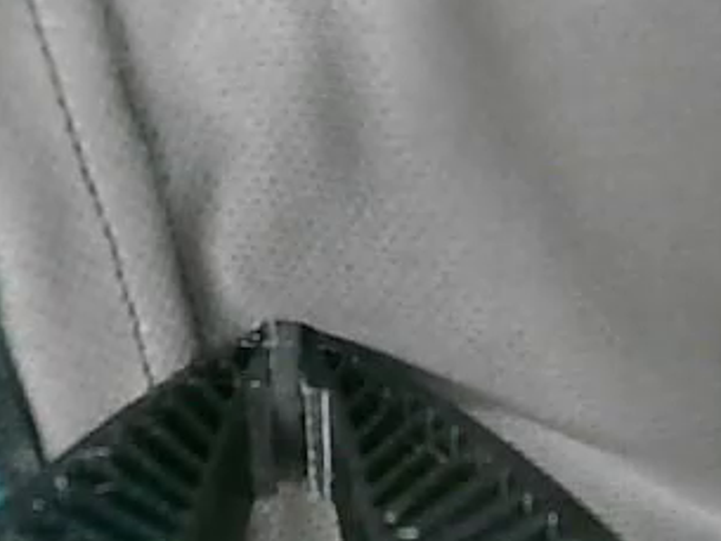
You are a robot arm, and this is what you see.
Q1. how far away is the spot at pixel (112, 145) from the camera in this shot
Measure in m.
A1. 0.111 m

Q2. depth from camera for the spot at pixel (391, 421)
Measure in m.
A2. 0.109 m

Q3. Could you estimate how far the spot at pixel (395, 275) is from the camera, in m?
A3. 0.120 m

Q4. distance from camera to the spot at pixel (533, 355), in m?
A4. 0.124 m

Q5. How far is the spot at pixel (379, 102) from me, looking through this camera, in m?
A5. 0.112 m

Q6. What distance separates the spot at pixel (455, 154) from the camera, in m?
A6. 0.116 m

